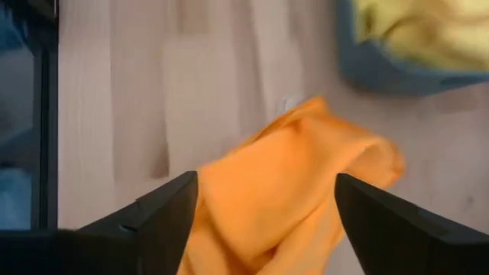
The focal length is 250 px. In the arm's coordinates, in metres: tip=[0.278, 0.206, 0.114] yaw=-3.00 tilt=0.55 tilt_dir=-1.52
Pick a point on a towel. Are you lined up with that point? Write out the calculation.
Towel: at (283, 190)
Going straight down, the gripper lands at: (255, 183)
Gap right in the image ≈ 0.020 m
Gap up in the image ≈ -0.006 m
Image right, in the arm's axes = (cos(yaw), sin(yaw)) = (cos(-3.00), sin(-3.00)) = (-0.990, -0.141)
Image up, in the arm's axes = (-sin(yaw), cos(yaw)) = (0.141, -0.990)
Move = gap right × image right + gap up × image up = 0.020 × (-0.990, -0.141) + (-0.006) × (0.141, -0.990) = (-0.021, 0.003) m
New position = tip + move = (0.278, 0.206) + (-0.021, 0.003) = (0.257, 0.209) m
Length of the move = √((-0.021)² + 0.003²) = 0.021 m
Lined up (within 0.02 m)? 0.021 ≥ 0.02, so no
